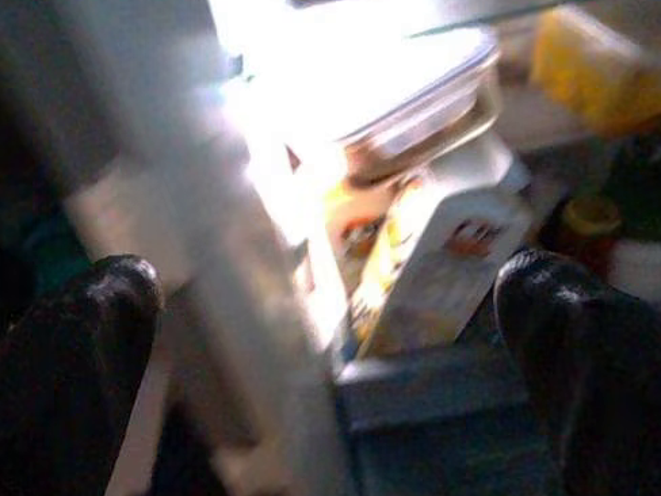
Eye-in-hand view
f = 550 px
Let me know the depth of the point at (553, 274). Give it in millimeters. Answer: 87 millimetres
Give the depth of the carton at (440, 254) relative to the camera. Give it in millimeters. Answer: 371 millimetres
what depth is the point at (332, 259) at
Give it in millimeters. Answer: 465 millimetres
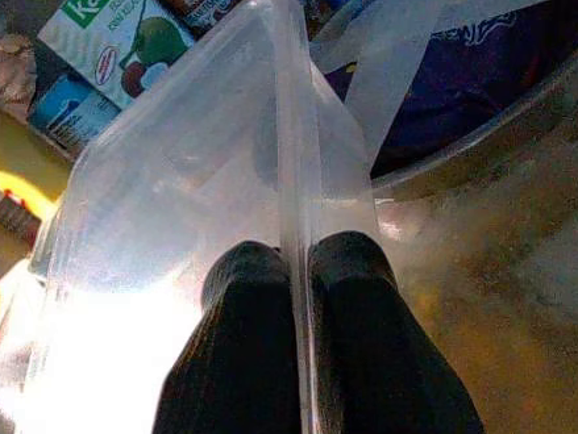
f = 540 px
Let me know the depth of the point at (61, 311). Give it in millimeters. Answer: 198 millimetres
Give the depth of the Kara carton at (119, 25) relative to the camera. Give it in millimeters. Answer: 285 millimetres
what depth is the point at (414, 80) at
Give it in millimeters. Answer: 173 millimetres
